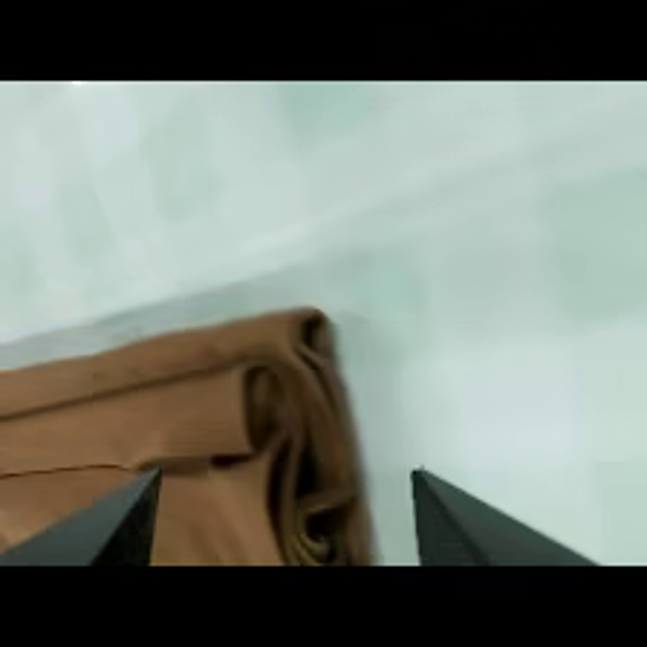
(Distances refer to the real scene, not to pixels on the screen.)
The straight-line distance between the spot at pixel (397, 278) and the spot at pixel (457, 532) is 3.8 in.
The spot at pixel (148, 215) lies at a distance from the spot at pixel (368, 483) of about 6.2 in.
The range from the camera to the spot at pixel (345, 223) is 9.3 in.
